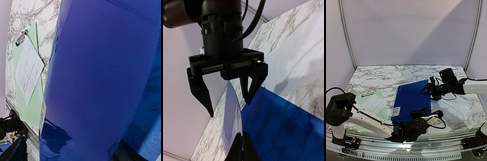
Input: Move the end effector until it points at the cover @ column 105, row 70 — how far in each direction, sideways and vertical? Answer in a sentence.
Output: Aiming the tool tip at the cover @ column 105, row 70 without moving forward requires 5.7 cm to the right and 1.0 cm up.
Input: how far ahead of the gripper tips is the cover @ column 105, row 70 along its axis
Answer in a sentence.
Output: In the pointing direction, the distance still to close between the jaws and the cover @ column 105, row 70 is 11.6 cm.
